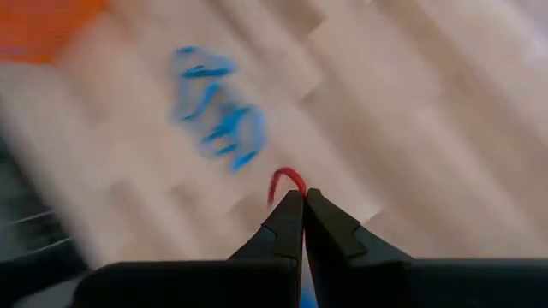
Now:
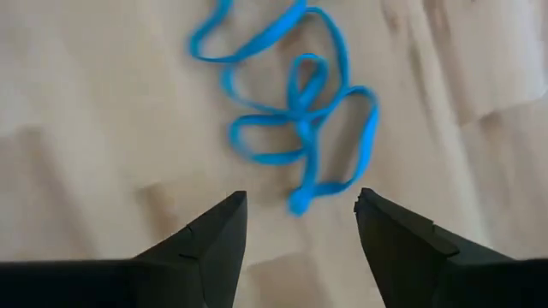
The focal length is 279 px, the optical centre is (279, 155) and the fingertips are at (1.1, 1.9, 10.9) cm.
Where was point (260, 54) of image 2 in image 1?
[204, 110]
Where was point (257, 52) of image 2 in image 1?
[201, 109]
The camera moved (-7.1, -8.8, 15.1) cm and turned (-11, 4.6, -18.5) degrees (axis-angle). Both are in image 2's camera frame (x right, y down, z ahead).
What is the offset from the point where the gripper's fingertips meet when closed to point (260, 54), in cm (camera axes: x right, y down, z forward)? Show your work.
Match in image 1: (204, 110)
Lens distortion: small
With the camera's turn undone = (204, 110) rotated by (11, -4.6, 18.5) degrees = (203, 24)
Disparity in x = 203 - 260 = -57 px
Pixels from centre = 203 - 279 = -76 px
Depth = (focal length * move right - pixels from centre * move ahead) / disparity = (279 * (-7.1) - (-76) * 15.1) / (-57) = (-1980.9 - (-1147.6)) / (-57) = -833.3 / (-57) = 14.6 cm
Right of the camera = (x - centre x) * depth / focal length = (260 - 279) * 14.6 / 279 = -1.0 cm
Down from the camera = (y - centre y) * depth / focal length = (54 - 155) * 14.6 / 279 = -5.3 cm
From the fingertips = (right, down, depth) - fingertips = (-1.0, -5.3, 14.6) - (1.1, 1.9, 10.9) = (-2.1, -7.2, 3.7) cm
Between the fingers? no
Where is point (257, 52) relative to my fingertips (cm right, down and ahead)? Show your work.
Match in image 1: (201, 109)
Lens distortion: small
With the camera's turn undone = (201, 109) rotated by (11, -4.6, 18.5) degrees = (200, 22)
Disparity in x = 200 - 257 = -57 px
Pixels from centre = 200 - 279 = -79 px
Depth = (focal length * move right - pixels from centre * move ahead) / disparity = (279 * (-7.1) - (-79) * 15.1) / (-57) = (-1980.9 - (-1192.9)) / (-57) = -788 / (-57) = 13.8 cm
Right of the camera = (x - centre x) * depth / focal length = (257 - 279) * 13.8 / 279 = -1.1 cm
Down from the camera = (y - centre y) * depth / focal length = (52 - 155) * 13.8 / 279 = -5.1 cm
From the fingertips = (right, down, depth) - fingertips = (-1.1, -5.1, 13.8) - (1.1, 1.9, 10.9) = (-2.2, -7.0, 2.9) cm
Between the fingers? no
